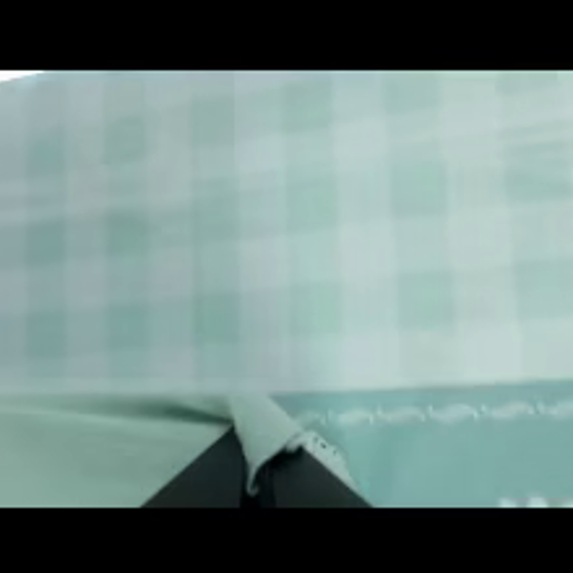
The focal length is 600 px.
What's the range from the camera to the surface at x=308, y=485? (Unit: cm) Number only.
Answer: 14.1
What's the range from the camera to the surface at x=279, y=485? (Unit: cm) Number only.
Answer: 14.9
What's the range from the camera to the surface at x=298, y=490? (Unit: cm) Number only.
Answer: 13.9
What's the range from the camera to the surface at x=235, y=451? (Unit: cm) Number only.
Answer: 16.4
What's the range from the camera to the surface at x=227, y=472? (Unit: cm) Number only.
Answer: 14.8
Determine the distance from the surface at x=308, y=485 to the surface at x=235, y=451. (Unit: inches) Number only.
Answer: 1.2
